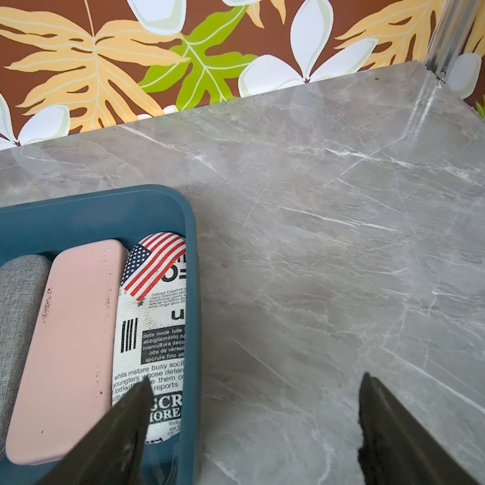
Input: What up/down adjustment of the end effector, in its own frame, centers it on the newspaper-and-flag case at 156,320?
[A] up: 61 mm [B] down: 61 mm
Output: B
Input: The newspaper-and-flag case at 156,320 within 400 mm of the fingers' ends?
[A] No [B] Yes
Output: B
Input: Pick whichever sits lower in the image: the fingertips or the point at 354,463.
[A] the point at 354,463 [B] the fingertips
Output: A
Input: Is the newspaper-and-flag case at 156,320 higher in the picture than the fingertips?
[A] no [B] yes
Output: B
